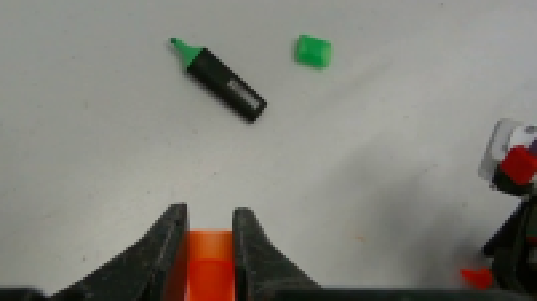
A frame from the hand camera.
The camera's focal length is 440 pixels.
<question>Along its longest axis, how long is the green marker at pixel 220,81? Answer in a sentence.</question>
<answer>Judging from the image, the green marker at pixel 220,81 is about 9.9cm long.</answer>
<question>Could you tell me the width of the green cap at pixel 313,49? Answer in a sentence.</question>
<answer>The estimated width of the green cap at pixel 313,49 is 3.5cm.</answer>
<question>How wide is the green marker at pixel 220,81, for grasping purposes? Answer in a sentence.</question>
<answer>From the image, the width of the green marker at pixel 220,81 is estimated at 2.6cm.</answer>
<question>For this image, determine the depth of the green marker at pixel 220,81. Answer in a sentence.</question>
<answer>In camera coordinates, the green marker at pixel 220,81 has a depth of 37.4cm.</answer>
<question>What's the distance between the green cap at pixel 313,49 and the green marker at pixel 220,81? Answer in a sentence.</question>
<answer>The actual distance between the green cap at pixel 313,49 and the green marker at pixel 220,81 is close to 10.4cm.</answer>
